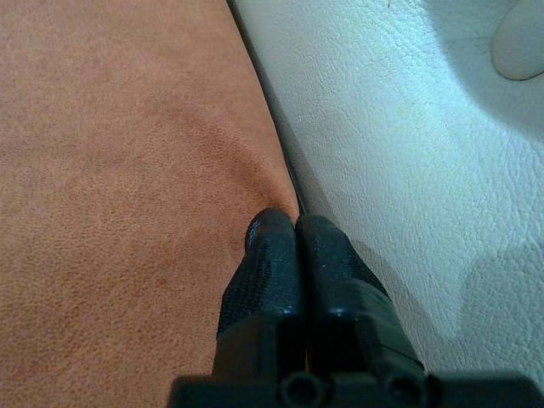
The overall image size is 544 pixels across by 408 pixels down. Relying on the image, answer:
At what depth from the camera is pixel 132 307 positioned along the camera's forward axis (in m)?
0.092

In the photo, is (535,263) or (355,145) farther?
(355,145)

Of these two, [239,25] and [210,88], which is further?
[239,25]

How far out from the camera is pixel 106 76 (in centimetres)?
13.1

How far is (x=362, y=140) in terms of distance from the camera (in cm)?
13.4

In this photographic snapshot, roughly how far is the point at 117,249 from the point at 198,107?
0.203ft

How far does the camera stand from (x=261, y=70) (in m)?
0.188

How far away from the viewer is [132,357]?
0.087m

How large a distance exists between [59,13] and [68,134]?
6.2 cm

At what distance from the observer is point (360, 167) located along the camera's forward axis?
0.440ft

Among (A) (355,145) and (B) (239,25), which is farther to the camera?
(B) (239,25)

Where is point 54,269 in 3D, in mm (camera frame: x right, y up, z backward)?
(-58, -18, -91)

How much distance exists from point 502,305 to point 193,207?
0.092m

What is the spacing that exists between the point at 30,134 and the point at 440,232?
5.35 inches

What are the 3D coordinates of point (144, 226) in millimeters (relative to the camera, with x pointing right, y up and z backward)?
(-38, -7, -101)

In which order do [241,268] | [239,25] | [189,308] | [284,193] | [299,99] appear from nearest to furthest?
[241,268], [189,308], [284,193], [299,99], [239,25]

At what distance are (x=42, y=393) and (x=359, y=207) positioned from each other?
11.0cm

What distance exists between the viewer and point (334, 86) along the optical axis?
0.145 m

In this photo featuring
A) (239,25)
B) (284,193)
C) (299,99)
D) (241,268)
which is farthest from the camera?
(239,25)

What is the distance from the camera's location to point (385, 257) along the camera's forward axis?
12.3cm

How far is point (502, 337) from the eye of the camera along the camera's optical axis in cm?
9.2

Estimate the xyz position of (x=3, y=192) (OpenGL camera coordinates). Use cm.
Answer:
(-7.9, 0.3, -10.0)

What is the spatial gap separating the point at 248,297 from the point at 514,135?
0.082 metres
